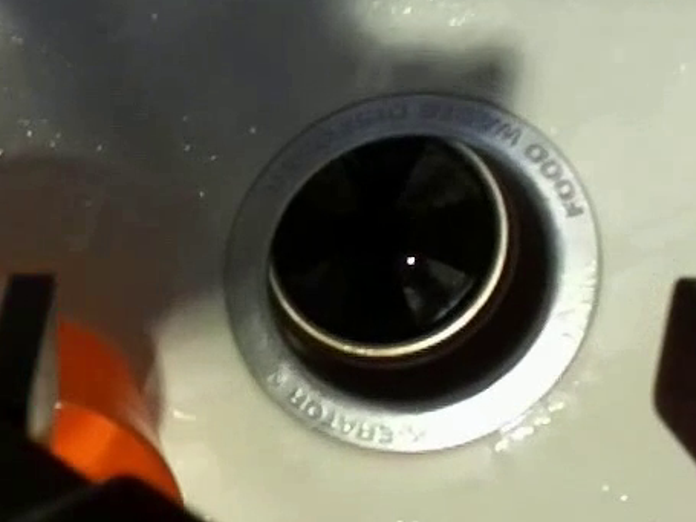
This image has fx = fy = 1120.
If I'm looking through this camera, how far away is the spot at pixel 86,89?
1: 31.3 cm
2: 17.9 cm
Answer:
1
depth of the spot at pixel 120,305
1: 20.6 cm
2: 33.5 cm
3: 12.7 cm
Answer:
2
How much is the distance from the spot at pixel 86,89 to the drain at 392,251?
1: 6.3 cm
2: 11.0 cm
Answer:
2
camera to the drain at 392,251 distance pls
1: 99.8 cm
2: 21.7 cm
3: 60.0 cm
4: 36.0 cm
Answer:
4
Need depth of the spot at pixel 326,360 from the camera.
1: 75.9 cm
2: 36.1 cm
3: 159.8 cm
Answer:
2
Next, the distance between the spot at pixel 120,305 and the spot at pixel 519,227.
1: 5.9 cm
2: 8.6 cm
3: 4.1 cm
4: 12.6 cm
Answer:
4
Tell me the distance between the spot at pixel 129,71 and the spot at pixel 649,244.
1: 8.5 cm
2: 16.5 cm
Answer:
2
